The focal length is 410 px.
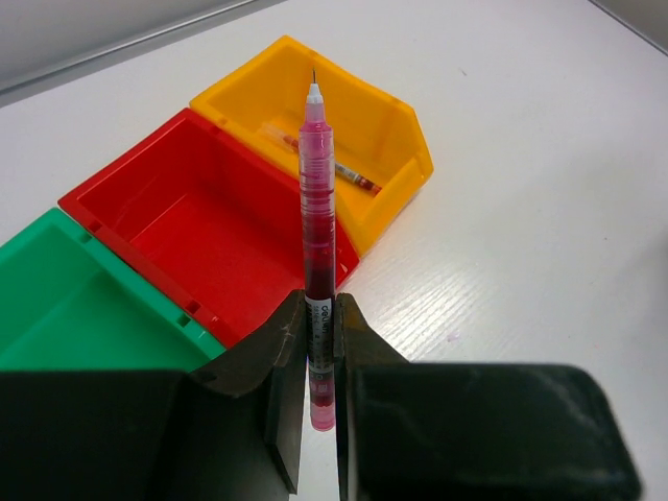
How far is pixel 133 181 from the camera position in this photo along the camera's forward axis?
0.999ft

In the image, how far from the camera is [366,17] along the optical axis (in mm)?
509

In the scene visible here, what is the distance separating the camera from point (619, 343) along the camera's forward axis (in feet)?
1.157

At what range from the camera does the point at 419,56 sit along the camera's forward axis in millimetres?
487

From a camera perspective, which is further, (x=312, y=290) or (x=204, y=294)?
(x=204, y=294)

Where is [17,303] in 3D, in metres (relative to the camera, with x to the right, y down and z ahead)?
(-0.222, 0.033, 0.279)

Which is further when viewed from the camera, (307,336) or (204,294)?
(204,294)

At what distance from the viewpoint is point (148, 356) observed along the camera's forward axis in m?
0.306

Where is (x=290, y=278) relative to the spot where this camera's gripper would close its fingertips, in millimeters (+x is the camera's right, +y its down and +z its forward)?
(-33, 2, 193)

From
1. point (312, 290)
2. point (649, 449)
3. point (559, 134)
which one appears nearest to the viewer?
point (312, 290)

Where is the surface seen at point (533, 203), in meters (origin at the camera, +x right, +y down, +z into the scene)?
(0.199, -0.053, 0.410)

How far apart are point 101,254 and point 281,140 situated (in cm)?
20.4

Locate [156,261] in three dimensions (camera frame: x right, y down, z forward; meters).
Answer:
(-0.149, 0.005, 0.335)

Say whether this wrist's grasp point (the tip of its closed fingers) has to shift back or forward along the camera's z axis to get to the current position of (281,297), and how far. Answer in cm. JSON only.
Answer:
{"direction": "forward", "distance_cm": 18.5}

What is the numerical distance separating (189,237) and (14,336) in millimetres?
143

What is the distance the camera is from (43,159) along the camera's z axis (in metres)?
0.374

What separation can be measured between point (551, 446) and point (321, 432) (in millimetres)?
290

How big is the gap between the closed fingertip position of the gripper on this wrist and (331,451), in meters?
0.189

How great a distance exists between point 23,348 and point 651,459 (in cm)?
48.5

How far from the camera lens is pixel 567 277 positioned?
1.236ft

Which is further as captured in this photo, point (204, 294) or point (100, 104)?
point (100, 104)

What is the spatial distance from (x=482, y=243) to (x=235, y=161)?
9.22 inches

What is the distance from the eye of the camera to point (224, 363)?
0.273 feet

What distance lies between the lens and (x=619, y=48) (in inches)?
21.15

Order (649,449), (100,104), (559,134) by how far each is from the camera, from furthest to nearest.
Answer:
(559,134)
(100,104)
(649,449)

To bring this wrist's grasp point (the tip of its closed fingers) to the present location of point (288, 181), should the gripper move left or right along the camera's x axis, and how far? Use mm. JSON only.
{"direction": "left", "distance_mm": 29}
